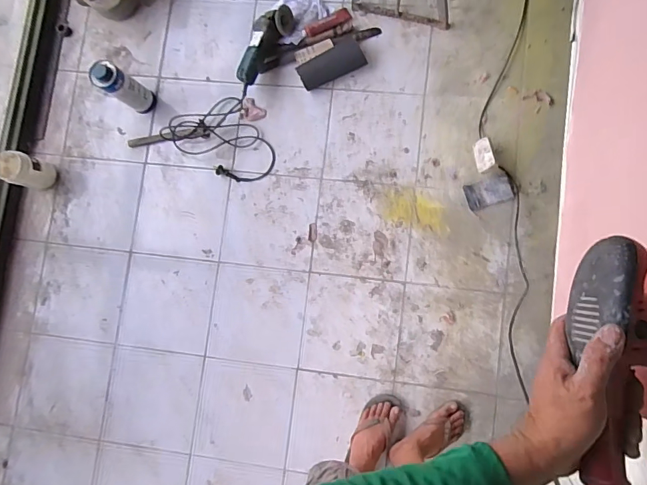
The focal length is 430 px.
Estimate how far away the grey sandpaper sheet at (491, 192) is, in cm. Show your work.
Edges: (465, 199), (511, 184)
Real size ~ 14.9 cm
Size in pixels = sqrt((511 - 465)**2 + (199 - 184)**2) = 48 px
Depth = focal length * real size / size in pixels = 430 * 14.9 / 48 = 133.5 cm
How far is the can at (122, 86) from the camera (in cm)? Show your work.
Edges: (90, 66), (152, 109)
Real size ~ 23.9 cm
Size in pixels = sqrt((152 - 90)**2 + (109 - 66)**2) = 75 px
Depth = focal length * real size / size in pixels = 430 * 23.9 / 75 = 137.0 cm
